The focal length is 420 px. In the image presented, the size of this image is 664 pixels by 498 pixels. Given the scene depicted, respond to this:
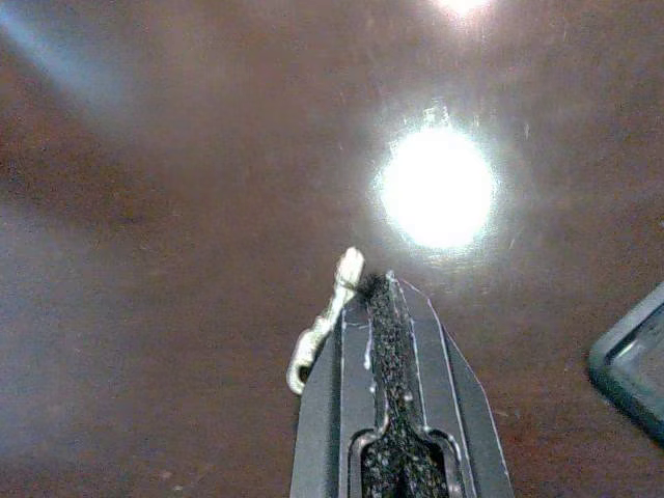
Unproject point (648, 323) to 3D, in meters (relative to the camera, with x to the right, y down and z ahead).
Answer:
(0.068, 0.016, 0.091)

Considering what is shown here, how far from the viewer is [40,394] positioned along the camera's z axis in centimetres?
14.1

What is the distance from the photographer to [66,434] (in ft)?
0.429

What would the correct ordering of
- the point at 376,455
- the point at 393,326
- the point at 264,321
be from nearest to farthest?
1. the point at 376,455
2. the point at 393,326
3. the point at 264,321

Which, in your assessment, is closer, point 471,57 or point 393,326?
point 393,326

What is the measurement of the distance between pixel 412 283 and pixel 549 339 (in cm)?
3.5

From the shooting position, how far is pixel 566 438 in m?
0.088

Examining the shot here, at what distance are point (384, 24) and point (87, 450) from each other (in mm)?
174

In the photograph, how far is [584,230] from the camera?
0.338ft

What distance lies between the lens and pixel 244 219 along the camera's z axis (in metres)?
0.142

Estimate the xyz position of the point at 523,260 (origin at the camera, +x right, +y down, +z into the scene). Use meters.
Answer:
(0.047, 0.003, 0.106)

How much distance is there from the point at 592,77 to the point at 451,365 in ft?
0.315

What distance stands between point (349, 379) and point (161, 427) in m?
0.075

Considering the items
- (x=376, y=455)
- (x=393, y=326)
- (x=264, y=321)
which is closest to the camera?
(x=376, y=455)

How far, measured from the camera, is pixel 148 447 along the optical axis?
4.67 inches

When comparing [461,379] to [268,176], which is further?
[268,176]

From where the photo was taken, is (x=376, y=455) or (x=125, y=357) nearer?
(x=376, y=455)

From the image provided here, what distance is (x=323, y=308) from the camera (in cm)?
11.7

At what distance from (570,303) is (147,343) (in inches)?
4.78

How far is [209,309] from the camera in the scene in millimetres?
132

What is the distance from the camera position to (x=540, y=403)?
9.1cm

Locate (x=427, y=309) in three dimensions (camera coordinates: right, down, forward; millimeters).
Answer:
(23, 15, 104)

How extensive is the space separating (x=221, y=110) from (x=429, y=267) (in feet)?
0.356
